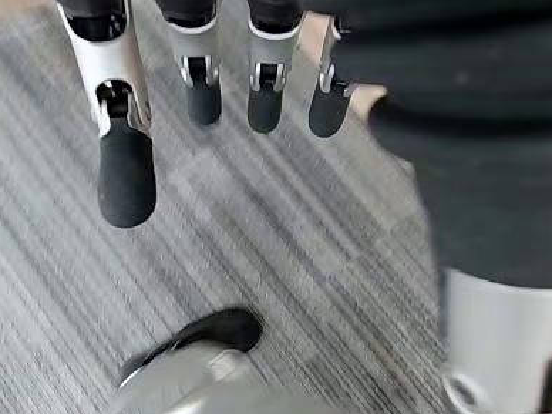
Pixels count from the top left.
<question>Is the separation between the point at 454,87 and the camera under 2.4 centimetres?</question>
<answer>no</answer>
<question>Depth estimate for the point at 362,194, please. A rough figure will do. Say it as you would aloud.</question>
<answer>fifty-eight centimetres</answer>
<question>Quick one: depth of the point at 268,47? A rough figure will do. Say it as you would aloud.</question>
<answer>sixteen centimetres</answer>
